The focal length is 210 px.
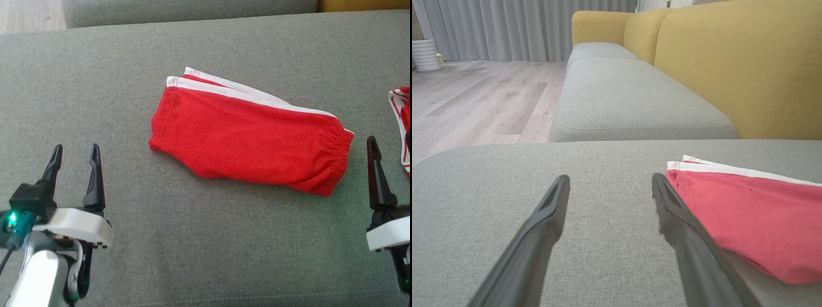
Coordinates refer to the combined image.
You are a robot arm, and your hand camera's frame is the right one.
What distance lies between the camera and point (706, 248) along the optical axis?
0.208ft

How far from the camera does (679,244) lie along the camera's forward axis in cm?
7.5

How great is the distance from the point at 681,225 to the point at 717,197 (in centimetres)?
20.2

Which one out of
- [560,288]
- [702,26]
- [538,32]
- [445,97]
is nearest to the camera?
[560,288]

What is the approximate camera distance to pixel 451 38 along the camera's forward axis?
3.038 metres

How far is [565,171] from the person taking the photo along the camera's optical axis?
1.047 ft

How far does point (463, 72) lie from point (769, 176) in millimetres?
3249

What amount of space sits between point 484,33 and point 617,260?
400.8 centimetres

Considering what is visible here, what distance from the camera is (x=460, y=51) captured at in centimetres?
314.5

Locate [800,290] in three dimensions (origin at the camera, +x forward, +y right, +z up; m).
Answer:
(0.181, 0.168, -0.126)

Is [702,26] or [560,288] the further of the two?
[702,26]

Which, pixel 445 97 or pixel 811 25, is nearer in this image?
pixel 811 25

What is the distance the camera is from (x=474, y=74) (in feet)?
8.077

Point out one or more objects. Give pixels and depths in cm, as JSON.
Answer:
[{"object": "garment", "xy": [784, 222], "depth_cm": 21.4}]

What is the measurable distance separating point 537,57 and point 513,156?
11.604 feet

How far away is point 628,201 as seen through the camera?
0.263 meters

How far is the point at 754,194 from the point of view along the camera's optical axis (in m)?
0.258

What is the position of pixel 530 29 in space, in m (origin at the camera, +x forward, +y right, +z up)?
(3.135, -1.308, 1.880)
